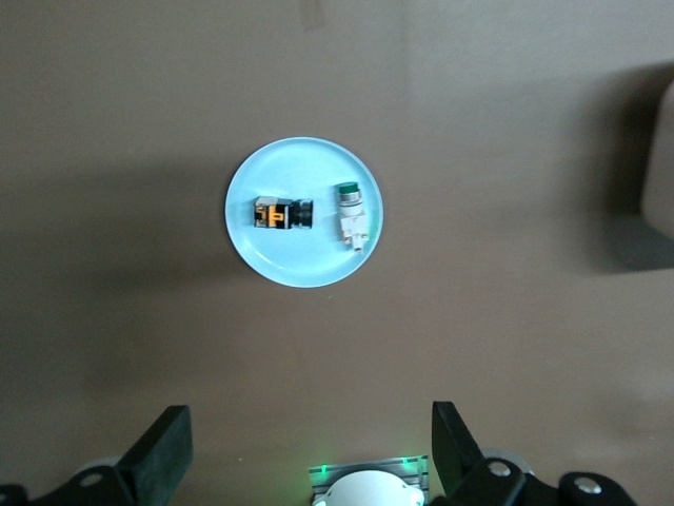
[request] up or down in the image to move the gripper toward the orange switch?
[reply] Up
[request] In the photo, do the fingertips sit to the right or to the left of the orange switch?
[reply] Right
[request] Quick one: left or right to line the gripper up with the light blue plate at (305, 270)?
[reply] Left
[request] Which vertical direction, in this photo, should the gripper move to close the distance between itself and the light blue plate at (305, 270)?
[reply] Up
